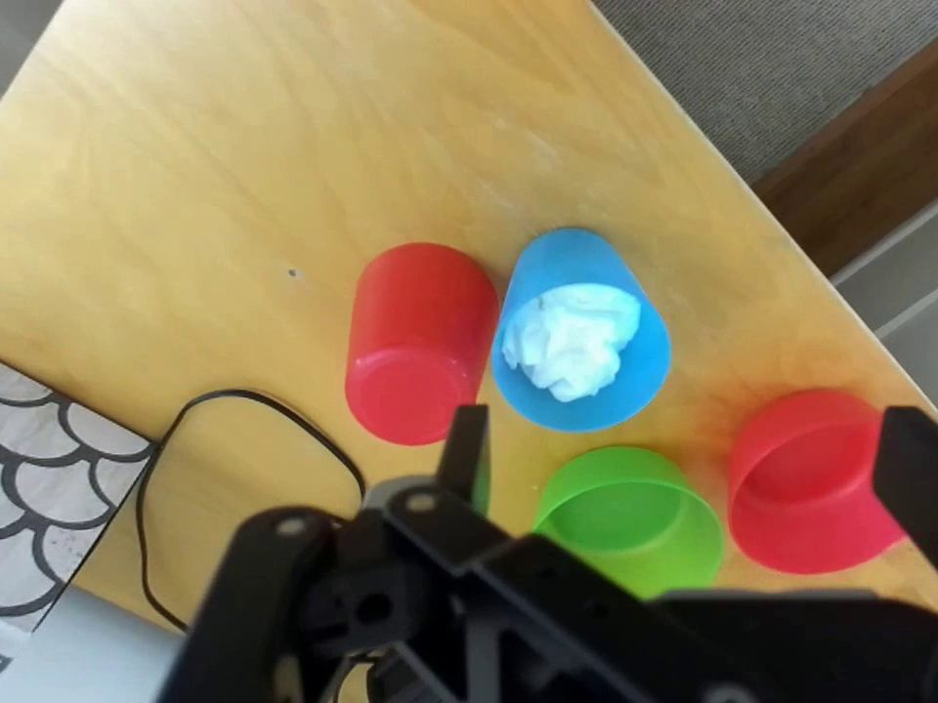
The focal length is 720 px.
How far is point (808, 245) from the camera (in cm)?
122.0
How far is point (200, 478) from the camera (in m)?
0.437
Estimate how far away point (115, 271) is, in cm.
36.3
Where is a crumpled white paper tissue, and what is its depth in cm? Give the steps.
Location: (572, 344)
Opposite edges: (545, 388), (594, 284)
Apparent size = sqrt((594 - 545)^2 + (388 - 284)^2) = 115 px
True size: about 4.7 cm
Depth = focal length * true size / apparent size = 720 * 4.7 / 115 = 29.4 cm
